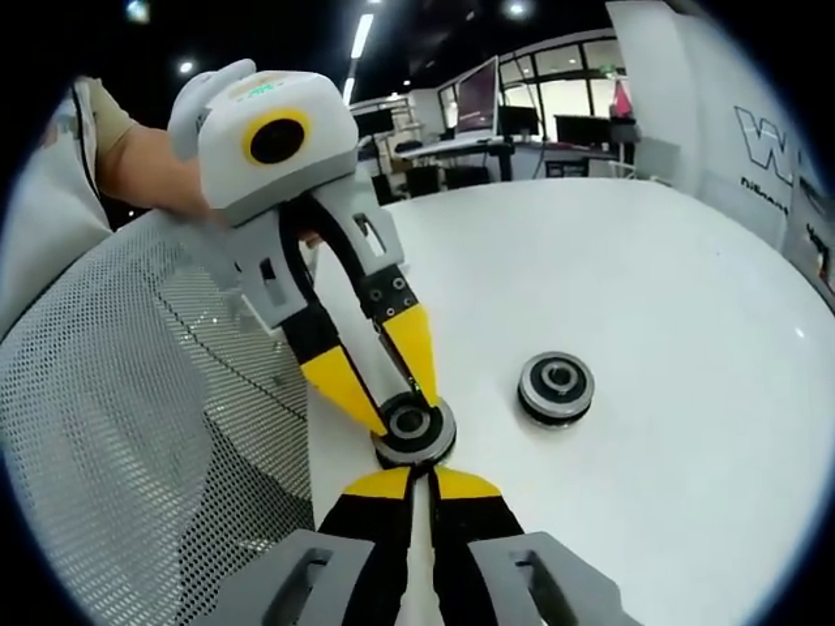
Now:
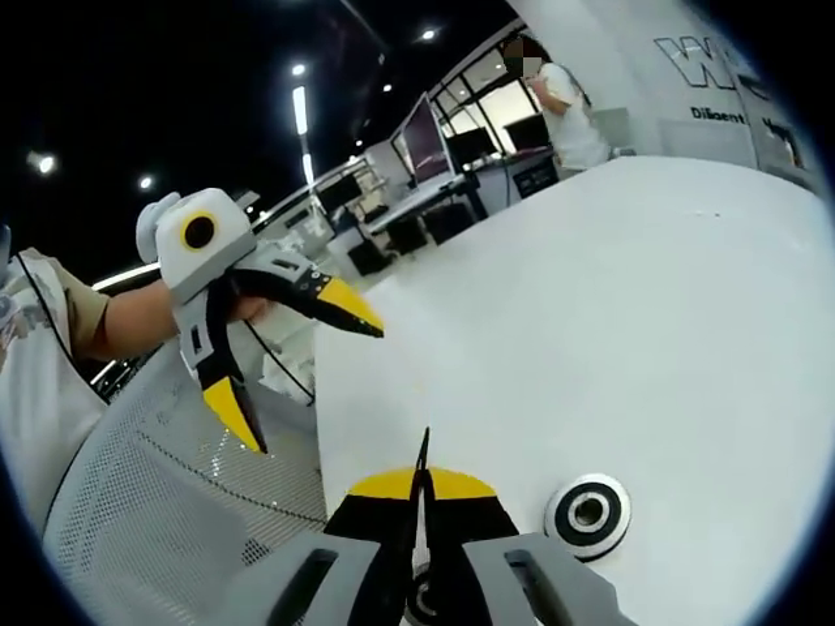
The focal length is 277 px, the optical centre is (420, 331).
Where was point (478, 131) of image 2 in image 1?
[528, 109]
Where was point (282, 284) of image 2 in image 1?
moved
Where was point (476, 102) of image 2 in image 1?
[537, 84]
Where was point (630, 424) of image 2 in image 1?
[597, 342]
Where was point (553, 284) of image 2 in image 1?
[556, 240]
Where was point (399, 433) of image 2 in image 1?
hidden
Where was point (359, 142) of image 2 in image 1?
[407, 82]
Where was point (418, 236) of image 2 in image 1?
[434, 184]
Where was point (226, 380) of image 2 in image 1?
moved
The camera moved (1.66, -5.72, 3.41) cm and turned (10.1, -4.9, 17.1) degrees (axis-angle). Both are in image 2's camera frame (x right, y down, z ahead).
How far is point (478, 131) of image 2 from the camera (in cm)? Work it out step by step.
In image 1: (528, 109)
Lens distortion: too large to triangulate
Depth ~ 200.8 cm
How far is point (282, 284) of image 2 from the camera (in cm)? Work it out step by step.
In image 1: it moved, so can't triangulate
Depth ~ 16.6 cm
